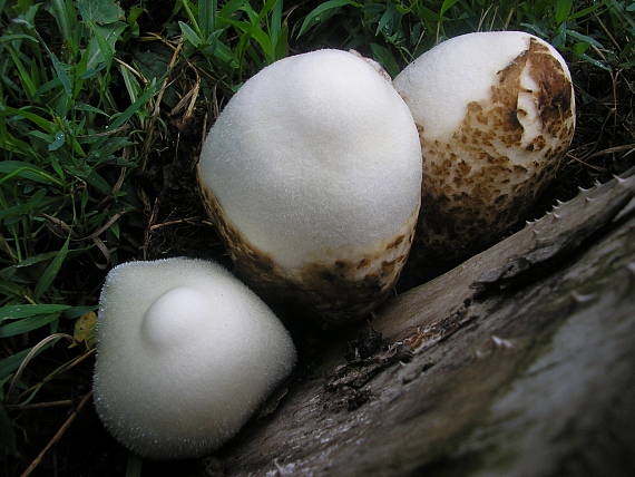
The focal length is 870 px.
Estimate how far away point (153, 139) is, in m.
0.305
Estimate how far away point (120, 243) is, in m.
0.301
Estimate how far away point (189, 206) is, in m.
0.303
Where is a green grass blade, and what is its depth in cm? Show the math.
Position in the image: (51, 271)
Edges: (36, 299), (69, 235)
Apparent size = sqrt((69 - 36)^2 + (299 - 235)^2) = 72 px
Physical size: about 2.3 cm
Distance from the camera = focal length * physical size / apparent size = 870 * 2.3 / 72 = 27.8 cm
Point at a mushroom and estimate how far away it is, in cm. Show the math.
Position in the image: (316, 183)
Edges: (303, 56), (330, 325)
Apparent size = sqrt((330 - 303)^2 + (325 - 56)^2) = 270 px
Physical size: about 7.7 cm
Distance from the camera = focal length * physical size / apparent size = 870 * 7.7 / 270 = 24.8 cm
